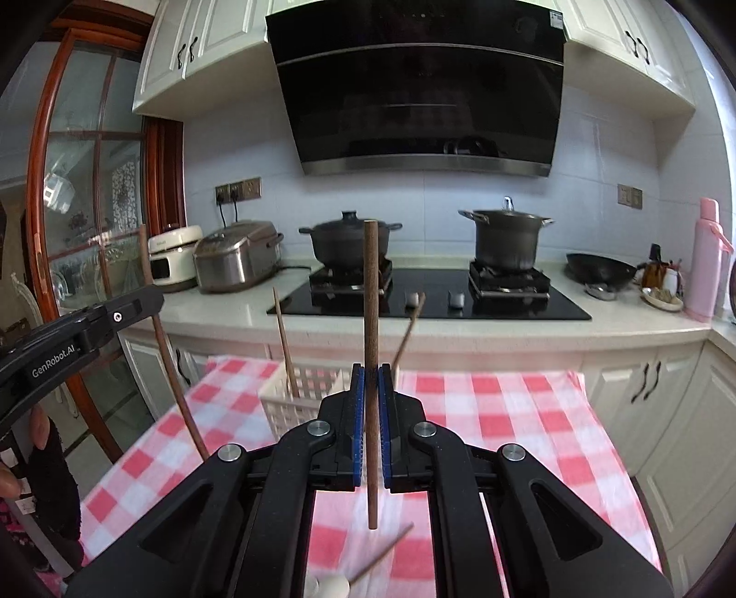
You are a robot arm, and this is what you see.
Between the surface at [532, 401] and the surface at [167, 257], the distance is 119 cm.
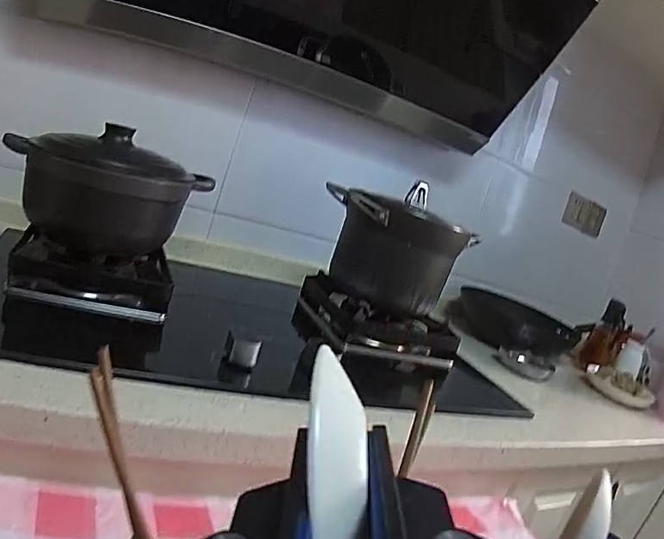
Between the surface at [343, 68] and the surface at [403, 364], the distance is 52 cm.
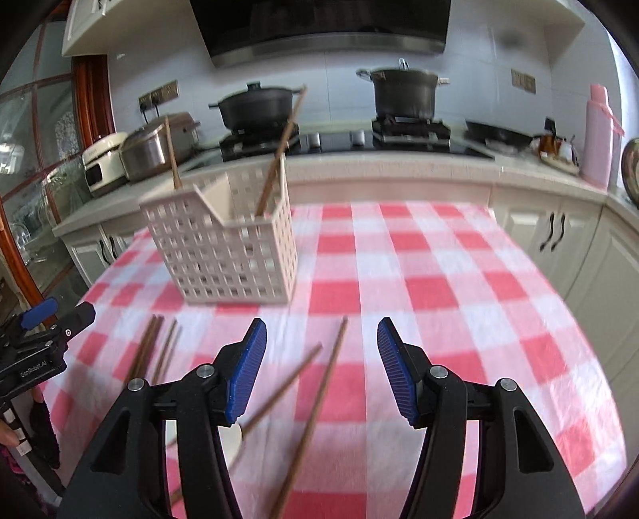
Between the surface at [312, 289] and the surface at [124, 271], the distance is 39 cm.
